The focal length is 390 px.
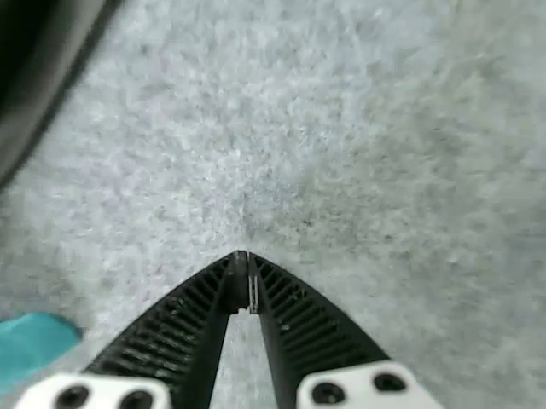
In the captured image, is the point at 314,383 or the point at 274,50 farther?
the point at 274,50

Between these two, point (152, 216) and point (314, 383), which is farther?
point (152, 216)

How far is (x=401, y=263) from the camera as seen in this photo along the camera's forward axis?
0.143 metres

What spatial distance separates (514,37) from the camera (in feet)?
0.430

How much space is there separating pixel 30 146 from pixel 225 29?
80 millimetres

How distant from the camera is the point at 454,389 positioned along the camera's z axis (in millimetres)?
150

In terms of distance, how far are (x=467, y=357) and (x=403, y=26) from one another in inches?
4.84

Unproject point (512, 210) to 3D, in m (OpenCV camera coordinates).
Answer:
(0.089, 0.004, 0.140)

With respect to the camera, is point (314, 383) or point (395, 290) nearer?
point (314, 383)

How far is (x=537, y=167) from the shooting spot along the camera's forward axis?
5.41 inches

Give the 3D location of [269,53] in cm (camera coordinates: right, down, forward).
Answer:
(0.2, -5.0, 13.3)

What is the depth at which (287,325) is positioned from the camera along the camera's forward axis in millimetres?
93

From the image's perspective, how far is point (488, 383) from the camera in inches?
5.87

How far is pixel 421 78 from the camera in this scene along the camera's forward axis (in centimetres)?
13.3

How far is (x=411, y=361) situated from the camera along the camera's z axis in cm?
14.8

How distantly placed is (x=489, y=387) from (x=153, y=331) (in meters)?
0.134

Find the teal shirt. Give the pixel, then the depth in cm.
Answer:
[30, 349], 13.5 cm
